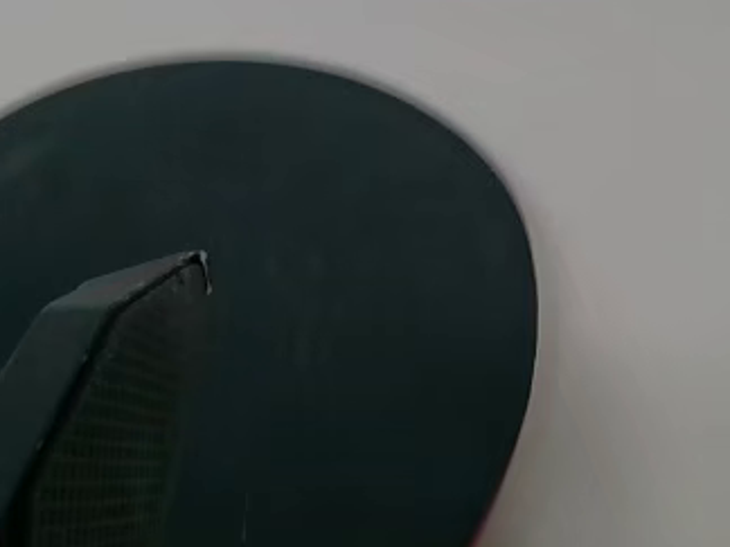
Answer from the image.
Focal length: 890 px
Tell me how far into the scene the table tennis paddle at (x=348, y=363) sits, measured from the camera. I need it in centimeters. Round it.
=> 19
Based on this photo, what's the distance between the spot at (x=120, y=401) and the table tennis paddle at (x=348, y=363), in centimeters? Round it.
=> 11
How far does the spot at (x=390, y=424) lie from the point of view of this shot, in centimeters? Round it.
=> 18
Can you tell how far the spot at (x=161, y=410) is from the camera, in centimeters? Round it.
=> 9
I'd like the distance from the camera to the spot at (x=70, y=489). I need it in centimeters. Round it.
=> 7
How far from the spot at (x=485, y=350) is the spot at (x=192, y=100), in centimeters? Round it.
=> 12
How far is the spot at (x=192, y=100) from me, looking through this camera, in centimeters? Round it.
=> 25
